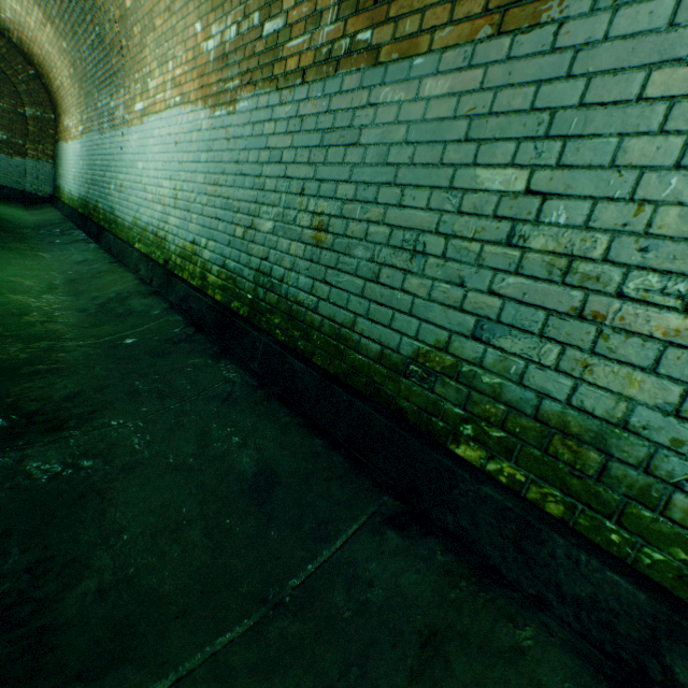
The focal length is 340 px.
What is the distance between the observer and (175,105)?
369 cm

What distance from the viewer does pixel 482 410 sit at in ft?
4.39

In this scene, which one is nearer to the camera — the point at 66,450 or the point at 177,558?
the point at 177,558

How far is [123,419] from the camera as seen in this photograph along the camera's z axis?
1876 mm

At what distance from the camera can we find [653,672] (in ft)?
2.95

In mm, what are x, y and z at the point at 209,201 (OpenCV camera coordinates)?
(-1216, -1284, 3102)

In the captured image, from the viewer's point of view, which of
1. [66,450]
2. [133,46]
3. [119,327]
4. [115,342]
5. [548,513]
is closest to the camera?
[548,513]

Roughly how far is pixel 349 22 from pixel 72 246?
19.3 feet

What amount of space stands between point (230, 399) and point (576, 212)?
1839 millimetres

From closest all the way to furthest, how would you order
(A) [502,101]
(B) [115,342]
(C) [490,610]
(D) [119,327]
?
(C) [490,610]
(A) [502,101]
(B) [115,342]
(D) [119,327]

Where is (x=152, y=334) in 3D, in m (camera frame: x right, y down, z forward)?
(-1.55, -0.07, 2.79)

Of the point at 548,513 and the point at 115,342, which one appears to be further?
the point at 115,342

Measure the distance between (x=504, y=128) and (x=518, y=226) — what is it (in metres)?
0.38

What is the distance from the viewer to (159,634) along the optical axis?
1002mm

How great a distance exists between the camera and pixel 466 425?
4.53ft

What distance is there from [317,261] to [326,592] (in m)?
1.59

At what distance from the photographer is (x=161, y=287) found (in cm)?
362

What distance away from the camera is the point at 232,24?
2.74 m

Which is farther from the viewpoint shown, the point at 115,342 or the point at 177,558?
the point at 115,342

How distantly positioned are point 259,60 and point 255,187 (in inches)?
35.3

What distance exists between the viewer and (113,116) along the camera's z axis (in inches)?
224

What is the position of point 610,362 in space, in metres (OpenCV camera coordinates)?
(0.82, 0.06, 1.06)

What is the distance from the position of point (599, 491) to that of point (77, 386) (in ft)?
8.67
